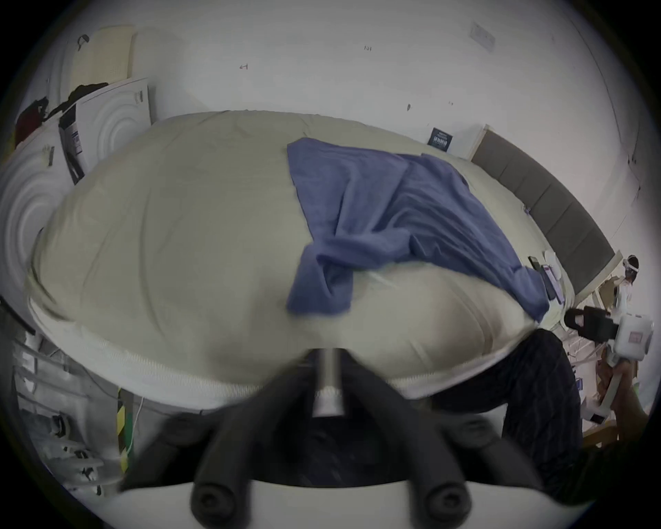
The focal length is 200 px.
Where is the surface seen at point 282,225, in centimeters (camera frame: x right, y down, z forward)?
(-6.0, -5.0, 23.5)

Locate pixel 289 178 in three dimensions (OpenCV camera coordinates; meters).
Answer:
(-0.068, -0.144, 0.299)

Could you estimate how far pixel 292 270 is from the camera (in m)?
0.198

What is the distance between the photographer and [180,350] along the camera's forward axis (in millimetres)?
133

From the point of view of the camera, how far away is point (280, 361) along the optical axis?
14.9cm

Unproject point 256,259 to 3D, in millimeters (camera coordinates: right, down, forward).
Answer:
(-80, -7, 201)

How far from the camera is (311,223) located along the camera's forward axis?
23.6 cm

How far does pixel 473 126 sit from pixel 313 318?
63.09 inches

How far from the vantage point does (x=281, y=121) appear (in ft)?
1.630

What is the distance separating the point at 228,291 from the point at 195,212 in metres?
0.145

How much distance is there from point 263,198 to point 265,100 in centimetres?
100.6

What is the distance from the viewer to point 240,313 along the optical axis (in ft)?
0.544

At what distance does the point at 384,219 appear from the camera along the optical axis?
0.263m

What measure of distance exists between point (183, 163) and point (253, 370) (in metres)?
0.420

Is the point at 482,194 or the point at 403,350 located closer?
the point at 403,350

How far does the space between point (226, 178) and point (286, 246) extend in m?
0.186

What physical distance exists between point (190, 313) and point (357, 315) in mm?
164

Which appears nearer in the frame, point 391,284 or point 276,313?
point 276,313

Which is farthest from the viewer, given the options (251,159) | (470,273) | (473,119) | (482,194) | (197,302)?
(473,119)

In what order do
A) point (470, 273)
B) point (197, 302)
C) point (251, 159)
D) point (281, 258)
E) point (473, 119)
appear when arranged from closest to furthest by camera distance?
point (197, 302) < point (281, 258) < point (470, 273) < point (251, 159) < point (473, 119)

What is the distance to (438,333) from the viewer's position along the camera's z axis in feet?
0.601

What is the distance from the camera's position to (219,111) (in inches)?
22.62

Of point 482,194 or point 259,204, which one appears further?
point 482,194
